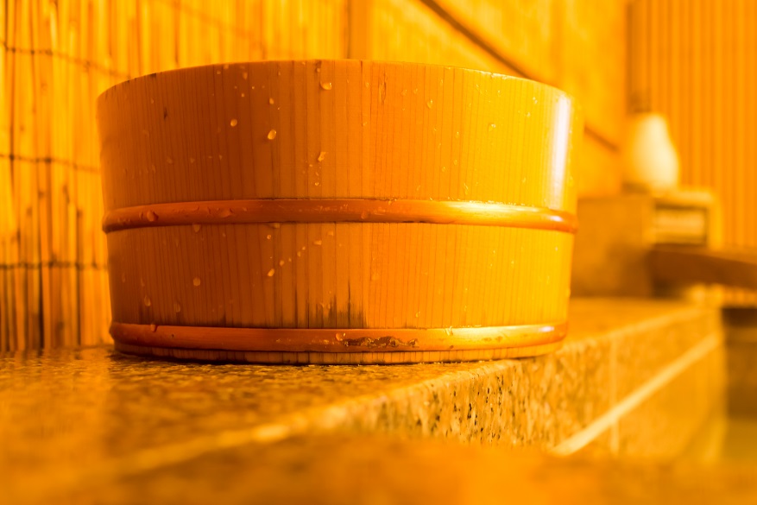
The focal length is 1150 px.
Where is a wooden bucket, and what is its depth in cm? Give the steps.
Location: (336, 212)
Opposite edges: (104, 205), (574, 216)
Apparent size = sqrt((574 - 104)^2 + (216 - 205)^2) = 470 px
Real size ≈ 22.0 cm
Depth = focal length * real size / apparent size = 1150 * 22.0 / 470 = 53.8 cm
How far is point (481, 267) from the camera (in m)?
0.545
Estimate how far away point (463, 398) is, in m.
0.515
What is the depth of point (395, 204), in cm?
53.4
